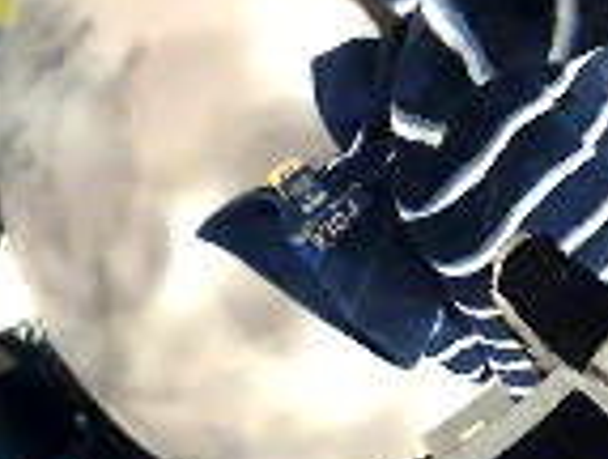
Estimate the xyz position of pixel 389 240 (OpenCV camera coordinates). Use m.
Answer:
(0.036, 0.005, 0.135)

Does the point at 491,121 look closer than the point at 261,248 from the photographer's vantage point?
Yes

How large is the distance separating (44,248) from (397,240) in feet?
1.10

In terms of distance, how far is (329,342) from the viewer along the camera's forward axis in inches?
8.97

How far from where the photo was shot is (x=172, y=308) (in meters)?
0.25

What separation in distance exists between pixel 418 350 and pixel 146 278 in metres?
0.21

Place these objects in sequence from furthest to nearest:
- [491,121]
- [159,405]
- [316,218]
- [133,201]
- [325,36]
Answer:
[159,405] → [133,201] → [325,36] → [316,218] → [491,121]

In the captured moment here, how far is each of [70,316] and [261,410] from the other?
0.21 metres

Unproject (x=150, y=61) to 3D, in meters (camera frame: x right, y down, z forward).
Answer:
(-0.116, -0.120, 0.205)

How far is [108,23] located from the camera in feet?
0.67

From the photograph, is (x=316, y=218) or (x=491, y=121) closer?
(x=491, y=121)

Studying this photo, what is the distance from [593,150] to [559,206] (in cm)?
3.0

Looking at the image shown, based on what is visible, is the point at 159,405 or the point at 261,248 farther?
the point at 159,405

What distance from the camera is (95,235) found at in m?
0.25

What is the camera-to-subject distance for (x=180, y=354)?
0.26 meters

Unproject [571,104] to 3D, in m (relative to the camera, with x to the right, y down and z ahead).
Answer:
(0.111, -0.048, 0.099)

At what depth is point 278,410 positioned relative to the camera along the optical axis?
255 millimetres

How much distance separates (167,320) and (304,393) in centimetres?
12.3

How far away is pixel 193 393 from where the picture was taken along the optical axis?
27.3 cm

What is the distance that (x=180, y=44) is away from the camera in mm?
196

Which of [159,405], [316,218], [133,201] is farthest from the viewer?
[159,405]

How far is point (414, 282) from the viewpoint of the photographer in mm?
134

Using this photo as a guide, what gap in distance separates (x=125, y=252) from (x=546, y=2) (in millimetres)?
302
